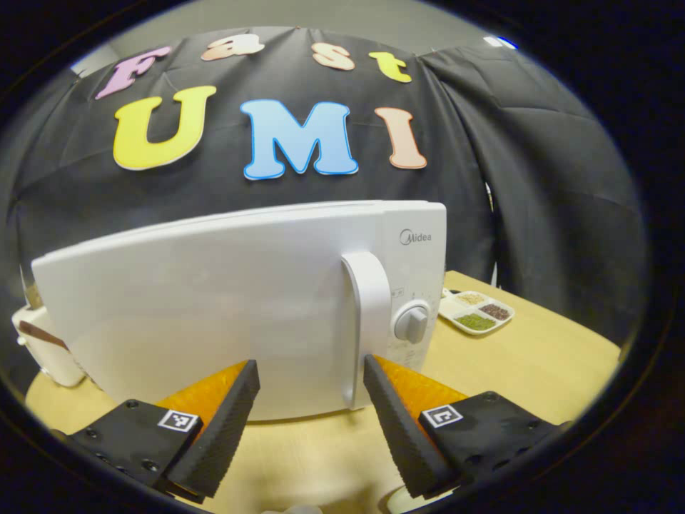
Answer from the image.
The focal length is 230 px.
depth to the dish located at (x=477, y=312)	42 centimeters
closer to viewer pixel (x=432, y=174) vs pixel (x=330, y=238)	Pixel (x=330, y=238)
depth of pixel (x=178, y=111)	41 centimeters
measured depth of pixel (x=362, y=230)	16 centimeters
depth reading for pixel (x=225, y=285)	14 centimeters
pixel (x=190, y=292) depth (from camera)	13 centimeters
